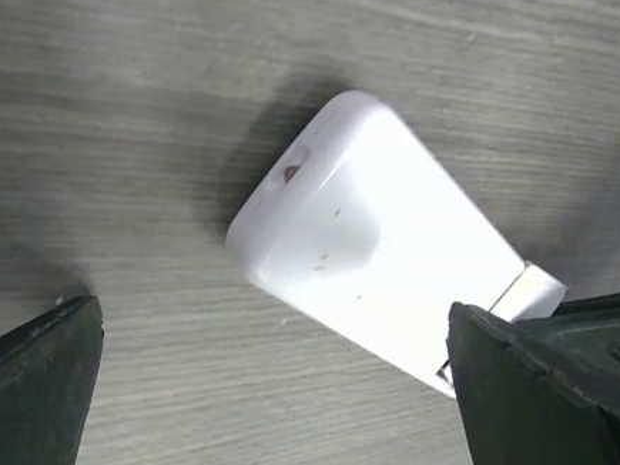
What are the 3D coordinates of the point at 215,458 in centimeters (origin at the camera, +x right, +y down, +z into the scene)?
(-3.1, 7.4, 20.0)

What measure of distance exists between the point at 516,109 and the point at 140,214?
122 millimetres

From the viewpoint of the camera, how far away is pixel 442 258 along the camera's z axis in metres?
0.184

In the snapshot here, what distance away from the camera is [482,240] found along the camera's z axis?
0.191 meters

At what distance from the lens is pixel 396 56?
0.162 m

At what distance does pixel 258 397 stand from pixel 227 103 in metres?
0.099

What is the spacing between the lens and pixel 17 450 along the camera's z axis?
0.322 feet

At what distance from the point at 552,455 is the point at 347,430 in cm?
14.9

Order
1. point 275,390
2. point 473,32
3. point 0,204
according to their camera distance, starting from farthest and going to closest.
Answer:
point 275,390 → point 473,32 → point 0,204

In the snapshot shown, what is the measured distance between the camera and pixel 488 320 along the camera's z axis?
0.421 feet

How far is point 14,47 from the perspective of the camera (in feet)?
0.374

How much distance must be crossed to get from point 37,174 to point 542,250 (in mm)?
188

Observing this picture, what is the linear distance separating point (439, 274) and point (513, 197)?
0.050 m

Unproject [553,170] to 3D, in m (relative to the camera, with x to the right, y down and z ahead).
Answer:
(0.086, -0.022, 0.221)

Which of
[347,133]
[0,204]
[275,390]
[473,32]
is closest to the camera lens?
[0,204]

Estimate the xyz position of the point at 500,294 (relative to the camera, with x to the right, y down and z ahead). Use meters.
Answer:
(0.064, 0.021, 0.208)

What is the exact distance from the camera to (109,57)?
0.406 ft

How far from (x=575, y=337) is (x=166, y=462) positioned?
0.141m

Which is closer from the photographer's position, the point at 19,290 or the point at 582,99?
the point at 19,290

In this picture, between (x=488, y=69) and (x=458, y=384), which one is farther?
(x=488, y=69)

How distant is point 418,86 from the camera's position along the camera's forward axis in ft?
0.559

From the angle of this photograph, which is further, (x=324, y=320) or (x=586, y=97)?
(x=586, y=97)

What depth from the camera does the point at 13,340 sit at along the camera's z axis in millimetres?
111
